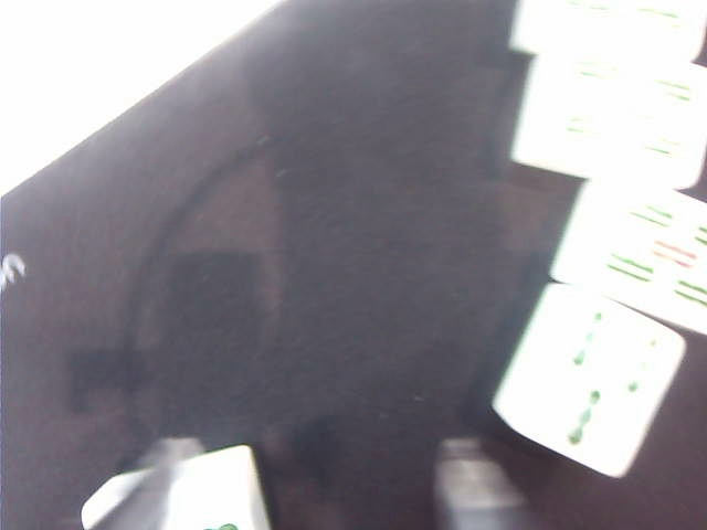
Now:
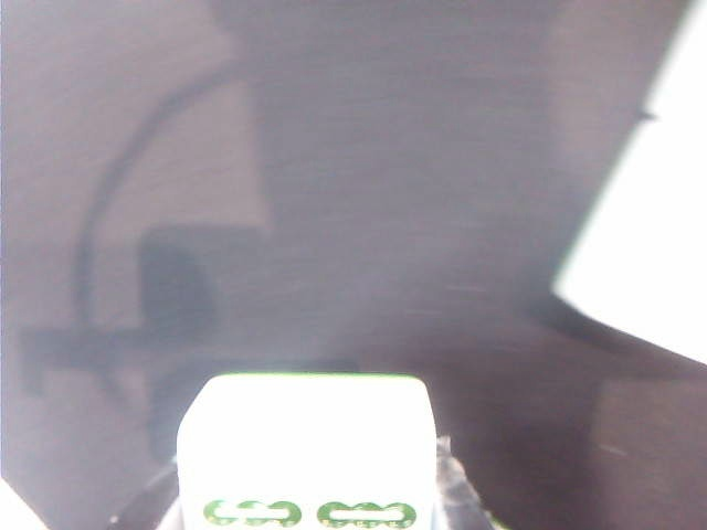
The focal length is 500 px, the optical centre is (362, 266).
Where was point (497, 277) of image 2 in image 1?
[437, 390]
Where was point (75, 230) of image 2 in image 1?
[110, 340]
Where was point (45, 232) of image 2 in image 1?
[85, 341]
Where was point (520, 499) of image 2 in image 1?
out of view
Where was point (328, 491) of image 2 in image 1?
out of view
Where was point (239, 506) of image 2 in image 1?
out of view
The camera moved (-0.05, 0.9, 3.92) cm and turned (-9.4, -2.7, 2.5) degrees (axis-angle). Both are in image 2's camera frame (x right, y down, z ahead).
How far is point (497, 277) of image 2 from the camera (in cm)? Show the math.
Match in image 1: (437, 390)
Lens distortion: small
Corrected for the turn = (437, 390) rotated by (9.4, 2.7, -2.5) degrees = (463, 302)
Shift in x = 463 - 497 = -34 px
Pixels from centre = 463 - 362 = 101 px
Depth = (focal length * move right - pixels from centre * move ahead) / shift = (500 * (-0.05) - 101 * 3.92) / (-34) = (-25 - 395.92) / (-34) = -420.92 / (-34) = 12.4 cm
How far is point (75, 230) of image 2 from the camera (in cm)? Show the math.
Match in image 1: (110, 340)
Lens distortion: small
Corrected for the turn = (110, 340) rotated by (9.4, 2.7, -2.5) degrees = (143, 267)
Shift in x = 143 - 75 = 68 px
Pixels from centre = 143 - 362 = -219 px
Depth = (focal length * move right - pixels from centre * move ahead) / shift = (500 * (-0.05) - (-219) * 3.92) / 68 = (-25 - (-858.48)) / 68 = 833.48 / 68 = 12.3 cm
